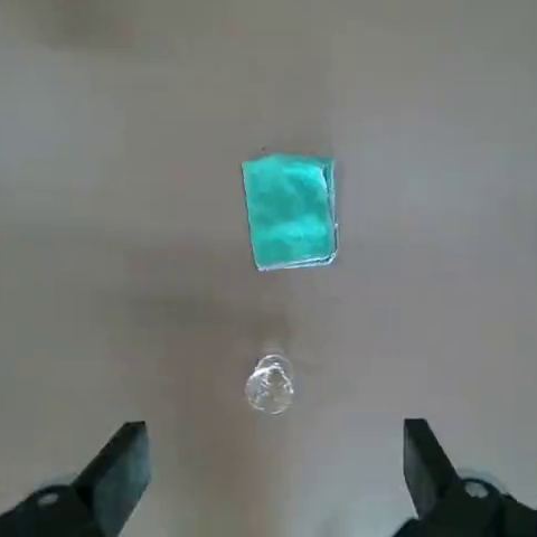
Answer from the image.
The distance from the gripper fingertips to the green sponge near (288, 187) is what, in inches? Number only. 17.4
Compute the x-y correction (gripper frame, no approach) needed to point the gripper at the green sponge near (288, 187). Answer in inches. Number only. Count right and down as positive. [-0.5, -4.5]
